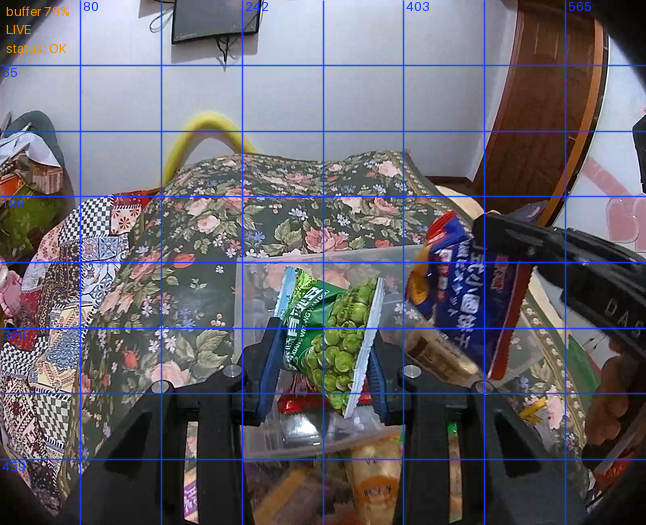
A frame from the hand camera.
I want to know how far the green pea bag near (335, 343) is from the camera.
9.0 centimeters

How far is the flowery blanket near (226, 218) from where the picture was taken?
31.5 centimeters

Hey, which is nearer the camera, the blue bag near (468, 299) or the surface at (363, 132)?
the blue bag near (468, 299)

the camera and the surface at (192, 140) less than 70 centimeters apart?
no

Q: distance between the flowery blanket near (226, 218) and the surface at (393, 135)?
144.3 centimeters

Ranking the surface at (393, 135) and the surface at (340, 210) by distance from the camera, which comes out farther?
the surface at (393, 135)

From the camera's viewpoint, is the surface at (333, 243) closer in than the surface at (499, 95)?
yes

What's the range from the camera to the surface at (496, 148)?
151.5 centimeters

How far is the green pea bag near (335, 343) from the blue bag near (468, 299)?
9.3 centimeters

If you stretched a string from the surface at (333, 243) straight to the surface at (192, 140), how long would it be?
109.2 centimeters

